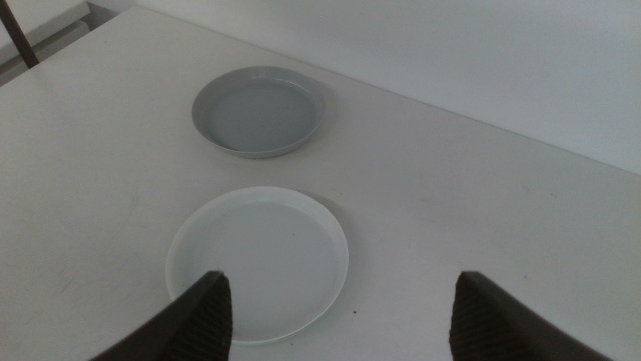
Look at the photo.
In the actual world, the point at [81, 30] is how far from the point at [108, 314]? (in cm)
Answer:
Approx. 69.0 cm
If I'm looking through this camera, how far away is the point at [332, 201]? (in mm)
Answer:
Approx. 558 mm
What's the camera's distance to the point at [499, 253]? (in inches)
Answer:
Approx. 19.9 in
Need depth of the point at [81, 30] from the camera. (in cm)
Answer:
Approx. 92.5 cm
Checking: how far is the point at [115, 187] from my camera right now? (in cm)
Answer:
Approx. 57.1 cm
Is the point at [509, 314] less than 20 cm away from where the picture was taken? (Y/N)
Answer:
Y
